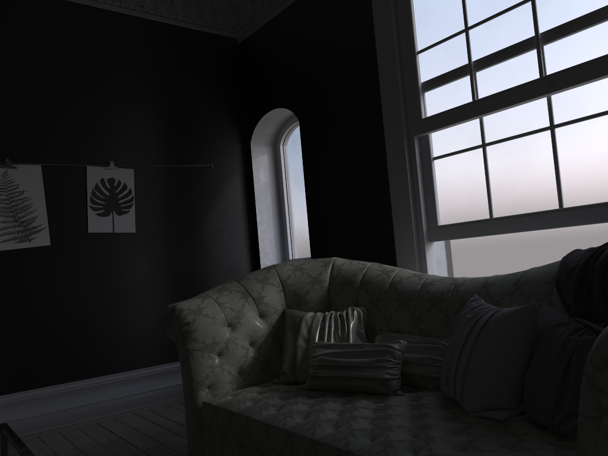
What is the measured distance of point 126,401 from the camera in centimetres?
444

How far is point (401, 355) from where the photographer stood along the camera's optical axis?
2.55 metres

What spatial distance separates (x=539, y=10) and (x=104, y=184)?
11.5 feet

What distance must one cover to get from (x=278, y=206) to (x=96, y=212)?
6.03ft

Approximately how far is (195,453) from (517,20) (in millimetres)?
2994

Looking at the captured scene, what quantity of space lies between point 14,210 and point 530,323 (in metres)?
3.80

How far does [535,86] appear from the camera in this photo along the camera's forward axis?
2874mm

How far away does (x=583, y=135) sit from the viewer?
276cm

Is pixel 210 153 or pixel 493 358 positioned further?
pixel 210 153

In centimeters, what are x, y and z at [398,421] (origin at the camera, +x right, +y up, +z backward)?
(37, -72, -208)

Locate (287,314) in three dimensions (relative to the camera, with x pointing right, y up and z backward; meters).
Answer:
(-0.10, -0.46, -3.18)

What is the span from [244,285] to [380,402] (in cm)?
118

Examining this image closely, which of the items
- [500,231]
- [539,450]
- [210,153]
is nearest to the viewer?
[539,450]

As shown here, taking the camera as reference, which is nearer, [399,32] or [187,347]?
[187,347]

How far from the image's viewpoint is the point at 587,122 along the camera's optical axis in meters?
2.74

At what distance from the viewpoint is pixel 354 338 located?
294 centimetres

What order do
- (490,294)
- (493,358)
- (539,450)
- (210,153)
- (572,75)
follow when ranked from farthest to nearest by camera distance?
(210,153) > (572,75) > (490,294) > (493,358) > (539,450)

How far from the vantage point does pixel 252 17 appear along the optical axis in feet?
17.1

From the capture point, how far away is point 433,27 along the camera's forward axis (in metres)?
3.43

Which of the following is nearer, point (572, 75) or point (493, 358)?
point (493, 358)

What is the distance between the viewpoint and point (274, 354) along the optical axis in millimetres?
3160

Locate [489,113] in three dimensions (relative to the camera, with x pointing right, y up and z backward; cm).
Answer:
(110, 74, -311)

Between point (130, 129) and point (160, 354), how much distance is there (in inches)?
80.0
